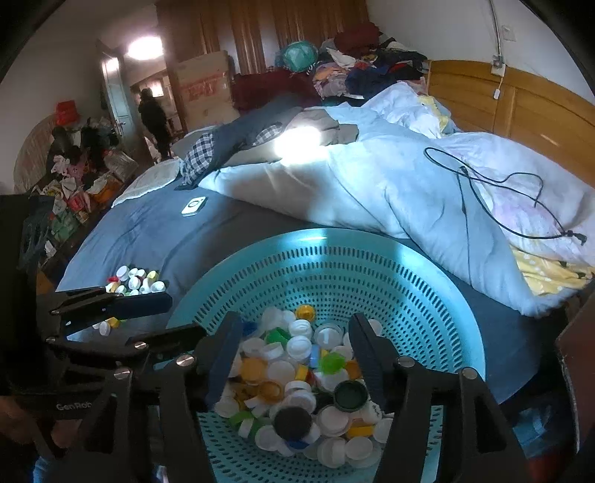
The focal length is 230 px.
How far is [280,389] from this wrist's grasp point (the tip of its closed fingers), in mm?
148

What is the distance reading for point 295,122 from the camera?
32.57 inches

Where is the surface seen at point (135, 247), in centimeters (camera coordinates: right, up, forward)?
(-46.9, 2.8, 56.5)

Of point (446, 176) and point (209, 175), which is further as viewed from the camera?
point (209, 175)

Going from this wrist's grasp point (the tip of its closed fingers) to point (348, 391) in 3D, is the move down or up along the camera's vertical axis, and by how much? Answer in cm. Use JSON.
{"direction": "down", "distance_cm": 11.2}

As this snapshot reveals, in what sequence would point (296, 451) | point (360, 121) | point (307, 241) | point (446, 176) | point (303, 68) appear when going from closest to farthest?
1. point (296, 451)
2. point (307, 241)
3. point (446, 176)
4. point (360, 121)
5. point (303, 68)

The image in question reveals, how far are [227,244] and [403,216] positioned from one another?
0.38 metres

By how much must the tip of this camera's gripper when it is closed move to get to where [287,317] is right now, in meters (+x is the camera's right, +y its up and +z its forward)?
(-0.010, -0.054, 0.204)

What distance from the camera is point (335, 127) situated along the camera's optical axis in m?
0.81

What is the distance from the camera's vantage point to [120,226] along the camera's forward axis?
2.256 ft

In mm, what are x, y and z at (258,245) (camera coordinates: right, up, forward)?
(-49, 16, 321)

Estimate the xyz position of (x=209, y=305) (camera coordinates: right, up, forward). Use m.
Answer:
(-0.114, -0.066, 0.293)

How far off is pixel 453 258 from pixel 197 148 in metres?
0.89

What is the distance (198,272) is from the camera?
45.3 centimetres

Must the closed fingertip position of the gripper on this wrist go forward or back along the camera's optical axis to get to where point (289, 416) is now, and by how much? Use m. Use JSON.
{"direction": "forward", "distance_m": 0.065}

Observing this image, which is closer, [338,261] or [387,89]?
[338,261]

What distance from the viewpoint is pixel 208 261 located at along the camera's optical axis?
0.48m

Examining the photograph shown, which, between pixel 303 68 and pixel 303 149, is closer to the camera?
pixel 303 149

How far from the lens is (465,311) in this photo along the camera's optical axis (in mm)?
189

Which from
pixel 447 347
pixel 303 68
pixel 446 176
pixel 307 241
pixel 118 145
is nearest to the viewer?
pixel 447 347

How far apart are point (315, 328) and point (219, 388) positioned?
0.867 feet

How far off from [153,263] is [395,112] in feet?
3.96

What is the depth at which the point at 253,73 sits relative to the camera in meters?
1.52

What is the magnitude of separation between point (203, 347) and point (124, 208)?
3.476 ft

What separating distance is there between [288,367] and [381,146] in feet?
1.95

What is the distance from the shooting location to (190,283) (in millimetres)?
430

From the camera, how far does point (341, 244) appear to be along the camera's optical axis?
0.32 m
